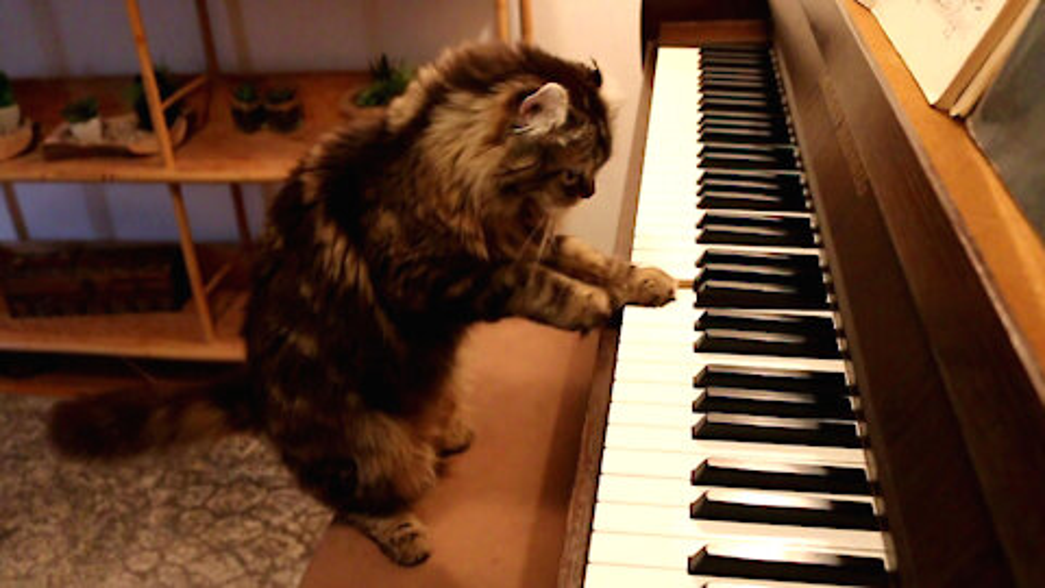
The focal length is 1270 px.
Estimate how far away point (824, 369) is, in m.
0.718
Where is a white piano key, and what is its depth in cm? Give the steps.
Pixel: (728, 530)
Edges: (595, 517), (884, 545)
Size in the image = sqrt((884 - 595)^2 + (545 - 517)^2) = 290 px
Actual size ≈ 14.9 cm
Depth = focal length * actual size / size in the image = 1270 * 14.9 / 290 = 65.3 cm
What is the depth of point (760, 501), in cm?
64.7
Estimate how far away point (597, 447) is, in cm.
68.8
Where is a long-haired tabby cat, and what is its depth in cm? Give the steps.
Pixel: (401, 284)
Edges: (131, 454), (597, 70)
Size in the image = sqrt((597 - 131)^2 + (454 - 70)^2) = 604 px
Actual size ≈ 43.2 cm
Depth = focal length * actual size / size in the image = 1270 * 43.2 / 604 = 90.8 cm
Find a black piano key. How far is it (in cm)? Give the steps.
Pixel: (784, 510)
Edges: (691, 504), (876, 517)
Size in the image = sqrt((876 - 691)^2 + (517 - 504)^2) = 185 px
Actual size ≈ 9.4 cm
Depth = focal length * actual size / size in the image = 1270 * 9.4 / 185 = 64.5 cm
